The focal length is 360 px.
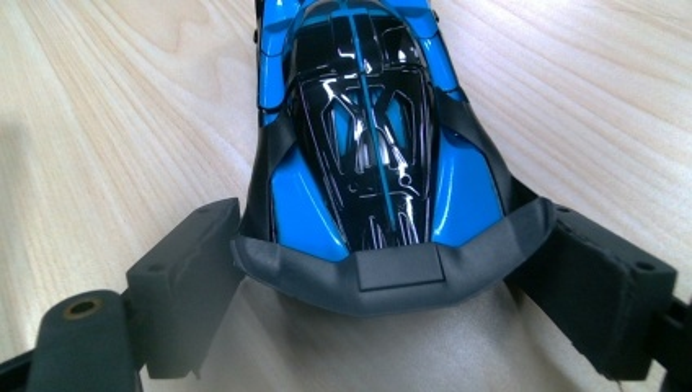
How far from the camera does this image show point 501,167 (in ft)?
0.253

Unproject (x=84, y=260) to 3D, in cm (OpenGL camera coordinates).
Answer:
(-8.3, -2.0, -11.2)

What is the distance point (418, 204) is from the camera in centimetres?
8.5

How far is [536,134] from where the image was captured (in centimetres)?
12.5

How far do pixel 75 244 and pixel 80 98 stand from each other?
0.070 m

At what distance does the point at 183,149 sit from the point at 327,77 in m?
0.066

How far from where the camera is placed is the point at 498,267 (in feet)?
0.211

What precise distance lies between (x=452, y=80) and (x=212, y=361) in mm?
98

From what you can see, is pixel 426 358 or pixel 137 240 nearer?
pixel 426 358

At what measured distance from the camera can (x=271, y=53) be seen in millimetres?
114

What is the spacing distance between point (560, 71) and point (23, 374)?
0.178 m

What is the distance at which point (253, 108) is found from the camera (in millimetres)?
139

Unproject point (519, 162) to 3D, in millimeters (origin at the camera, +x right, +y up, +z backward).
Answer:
(60, 12, -120)

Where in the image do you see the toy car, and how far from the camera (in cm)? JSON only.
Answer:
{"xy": [371, 138], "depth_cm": 9.1}

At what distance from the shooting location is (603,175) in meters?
0.115

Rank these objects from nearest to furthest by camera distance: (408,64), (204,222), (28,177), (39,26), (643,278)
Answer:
(643,278) → (204,222) → (408,64) → (28,177) → (39,26)

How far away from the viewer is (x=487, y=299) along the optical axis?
0.323 ft

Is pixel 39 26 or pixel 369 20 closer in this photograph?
pixel 369 20
